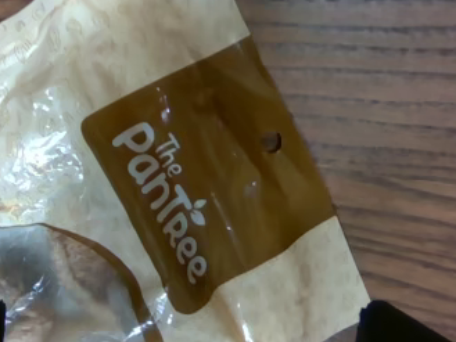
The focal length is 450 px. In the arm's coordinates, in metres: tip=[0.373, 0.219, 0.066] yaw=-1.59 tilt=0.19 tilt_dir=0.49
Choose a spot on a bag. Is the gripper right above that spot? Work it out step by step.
Bag: at (90, 187)
Spot straight below the gripper: (196, 237)
Gap right in the image ≈ -0.029 m
Gap up in the image ≈ 0.016 m
Image right, in the arm's axes = (cos(yaw), sin(yaw)) = (cos(-1.59), sin(-1.59)) = (-0.019, -1.000)
Image up, in the arm's axes = (-sin(yaw), cos(yaw)) = (1.000, -0.019)
Move = gap right · image right + gap up · image up = -0.029 · (-0.019, -1.000) + 0.016 · (1.000, -0.019) = (0.017, 0.029) m
Target = tip + move = (0.373, 0.219) + (0.017, 0.029) = (0.390, 0.248) m
Length of the move = √(0.017² + 0.029²) = 0.034 m
Lined up (within 0.02 m)? 0.034 ≥ 0.02, so no
